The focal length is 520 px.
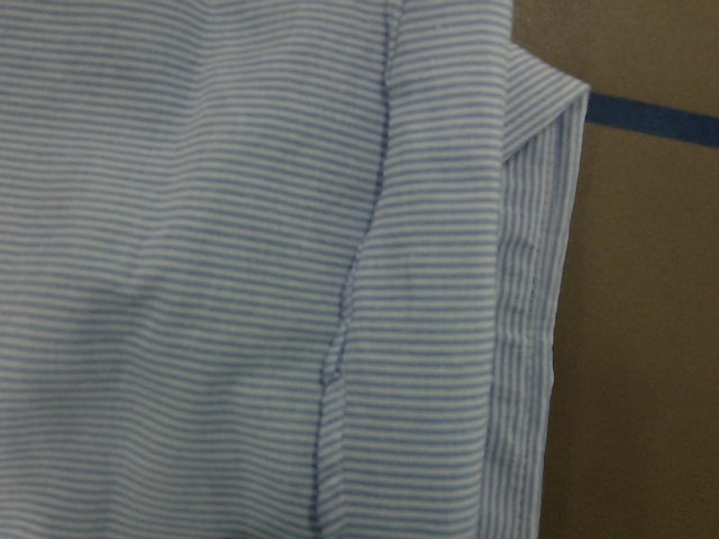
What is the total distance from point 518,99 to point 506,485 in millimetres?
111

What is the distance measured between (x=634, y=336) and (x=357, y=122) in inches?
4.19

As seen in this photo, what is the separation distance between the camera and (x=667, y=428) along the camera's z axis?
6.27 inches

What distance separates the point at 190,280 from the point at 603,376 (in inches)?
4.88

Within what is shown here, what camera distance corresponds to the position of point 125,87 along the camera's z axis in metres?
0.141

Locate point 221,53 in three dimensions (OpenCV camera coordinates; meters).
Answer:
(-0.038, -0.059, 0.143)

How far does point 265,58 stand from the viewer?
13.7 cm

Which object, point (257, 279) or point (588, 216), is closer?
point (257, 279)

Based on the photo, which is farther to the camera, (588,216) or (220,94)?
(588,216)

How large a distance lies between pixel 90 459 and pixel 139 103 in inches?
3.75

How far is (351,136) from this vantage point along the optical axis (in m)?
0.134

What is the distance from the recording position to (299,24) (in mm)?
136

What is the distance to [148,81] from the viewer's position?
0.141 meters

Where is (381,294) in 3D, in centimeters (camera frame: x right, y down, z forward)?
(0.5, 0.7, 13.0)

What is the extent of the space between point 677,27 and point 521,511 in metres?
0.159

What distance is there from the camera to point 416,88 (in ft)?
0.436

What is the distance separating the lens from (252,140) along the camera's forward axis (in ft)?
0.427

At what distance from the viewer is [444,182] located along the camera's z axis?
12.9 cm

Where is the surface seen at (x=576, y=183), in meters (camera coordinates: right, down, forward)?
(0.067, -0.026, 0.162)

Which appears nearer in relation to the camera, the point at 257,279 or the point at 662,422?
the point at 257,279

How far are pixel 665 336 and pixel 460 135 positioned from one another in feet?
0.309
